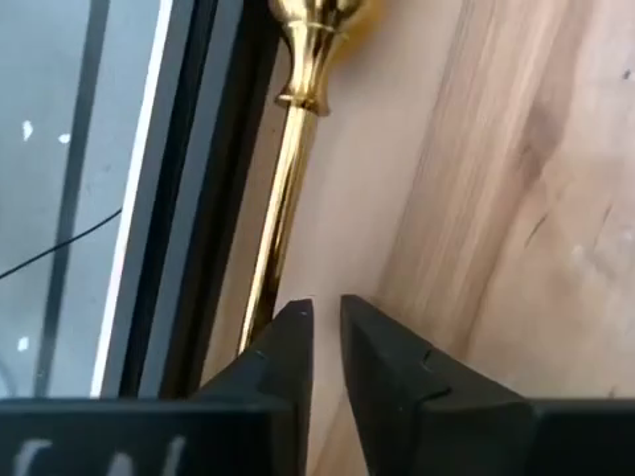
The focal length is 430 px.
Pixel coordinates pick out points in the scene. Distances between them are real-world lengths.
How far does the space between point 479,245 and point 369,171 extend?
30 mm

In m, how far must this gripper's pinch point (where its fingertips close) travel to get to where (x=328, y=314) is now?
0.001

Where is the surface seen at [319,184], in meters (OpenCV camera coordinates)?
(0.000, -0.014, 0.109)

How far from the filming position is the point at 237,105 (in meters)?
0.104

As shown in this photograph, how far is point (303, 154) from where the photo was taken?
0.089 metres

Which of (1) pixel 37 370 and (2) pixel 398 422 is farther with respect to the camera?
(1) pixel 37 370

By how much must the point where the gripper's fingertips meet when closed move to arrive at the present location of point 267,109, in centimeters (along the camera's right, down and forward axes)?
(-1.6, -5.3, 0.0)

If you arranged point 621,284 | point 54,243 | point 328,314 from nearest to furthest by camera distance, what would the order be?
point 621,284, point 328,314, point 54,243

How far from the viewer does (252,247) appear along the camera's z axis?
0.115 meters

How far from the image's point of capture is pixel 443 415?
0.173 feet

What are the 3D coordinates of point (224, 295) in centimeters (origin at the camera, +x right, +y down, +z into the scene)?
(-2.6, 1.6, 12.0)

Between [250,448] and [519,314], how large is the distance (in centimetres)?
7.9

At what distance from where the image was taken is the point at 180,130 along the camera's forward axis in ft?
0.339

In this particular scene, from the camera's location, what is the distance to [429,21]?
9.8 cm

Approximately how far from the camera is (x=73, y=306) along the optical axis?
1.325m

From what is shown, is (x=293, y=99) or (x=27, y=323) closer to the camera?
(x=293, y=99)

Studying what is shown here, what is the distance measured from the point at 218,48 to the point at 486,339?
0.090 m

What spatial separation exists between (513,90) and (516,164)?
0.61 inches

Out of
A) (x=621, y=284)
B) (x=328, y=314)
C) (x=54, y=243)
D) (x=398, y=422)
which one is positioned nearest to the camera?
(x=398, y=422)

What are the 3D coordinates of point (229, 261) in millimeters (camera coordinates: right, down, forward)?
(-25, 6, 118)

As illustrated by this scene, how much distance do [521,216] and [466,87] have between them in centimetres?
3.1

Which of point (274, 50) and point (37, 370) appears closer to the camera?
point (274, 50)

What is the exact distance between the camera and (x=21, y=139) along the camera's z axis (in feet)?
4.411

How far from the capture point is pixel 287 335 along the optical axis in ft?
0.263

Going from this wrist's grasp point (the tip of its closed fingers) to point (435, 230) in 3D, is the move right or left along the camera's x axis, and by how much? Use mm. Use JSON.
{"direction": "right", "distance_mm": 24}

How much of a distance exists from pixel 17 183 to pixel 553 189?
5.470 feet

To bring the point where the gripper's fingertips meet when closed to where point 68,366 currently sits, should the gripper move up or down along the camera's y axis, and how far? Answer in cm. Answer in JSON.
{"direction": "down", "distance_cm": 40.8}
